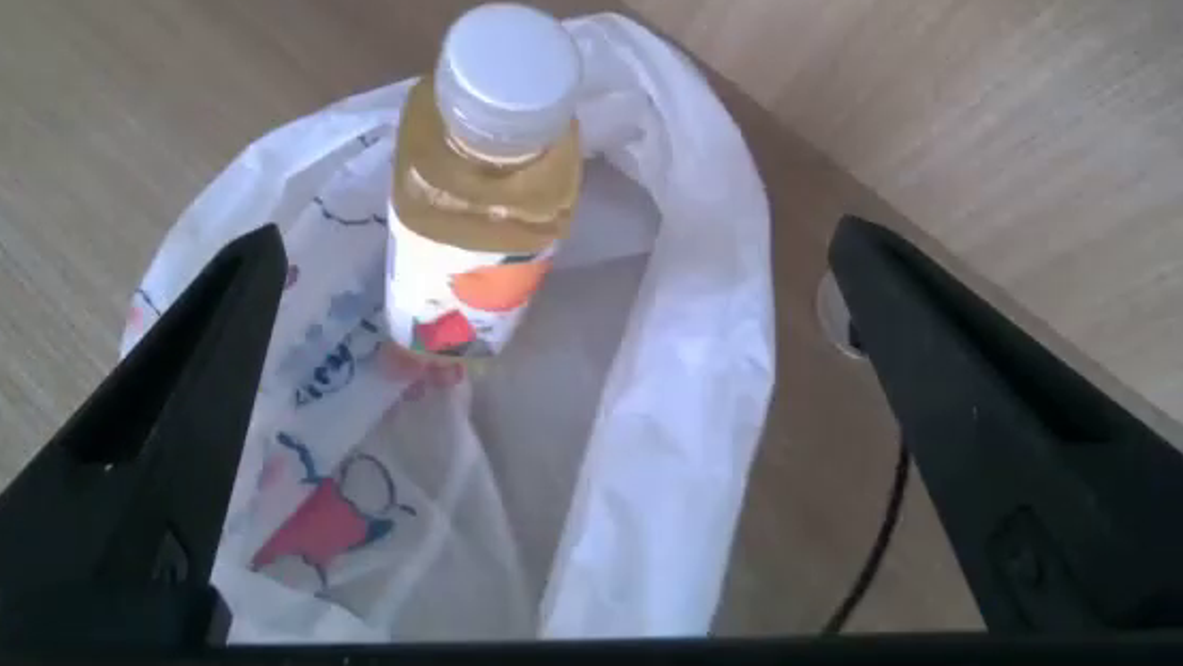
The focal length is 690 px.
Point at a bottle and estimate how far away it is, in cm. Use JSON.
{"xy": [490, 154], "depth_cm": 19.3}
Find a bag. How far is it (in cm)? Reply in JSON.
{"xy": [494, 502], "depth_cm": 30.0}
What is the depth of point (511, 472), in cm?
30.7
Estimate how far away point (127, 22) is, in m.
0.36
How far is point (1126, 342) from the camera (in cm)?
37.6
